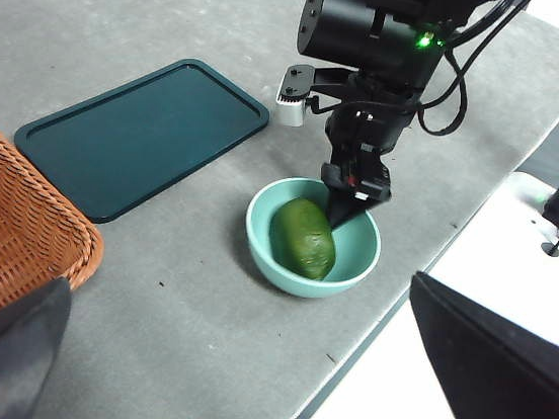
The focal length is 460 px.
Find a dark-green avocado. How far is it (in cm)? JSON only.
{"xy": [303, 238], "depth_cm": 40.8}
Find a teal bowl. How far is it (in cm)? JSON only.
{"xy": [255, 229], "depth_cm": 44.1}
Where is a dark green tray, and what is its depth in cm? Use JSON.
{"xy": [145, 131], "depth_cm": 54.3}
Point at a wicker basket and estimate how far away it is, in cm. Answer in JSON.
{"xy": [23, 238], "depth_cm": 41.4}
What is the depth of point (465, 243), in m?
0.494
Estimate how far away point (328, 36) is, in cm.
35.4
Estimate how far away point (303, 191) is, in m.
0.456
